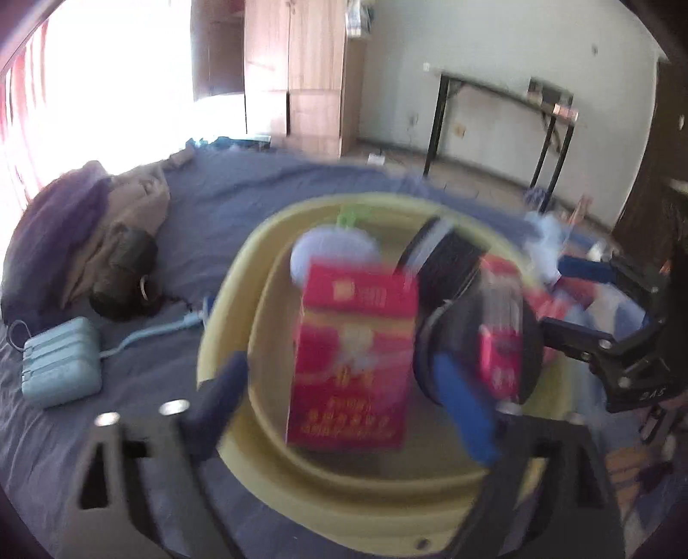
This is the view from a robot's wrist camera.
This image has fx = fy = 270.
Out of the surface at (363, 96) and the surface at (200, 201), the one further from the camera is the surface at (363, 96).
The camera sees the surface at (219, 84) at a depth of 127.9 cm.
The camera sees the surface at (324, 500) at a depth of 8.7 cm.
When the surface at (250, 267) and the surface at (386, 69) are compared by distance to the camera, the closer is the surface at (250, 267).
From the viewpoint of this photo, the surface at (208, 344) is 12.8 cm away.
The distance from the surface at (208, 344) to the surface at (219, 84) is 195.6 cm.
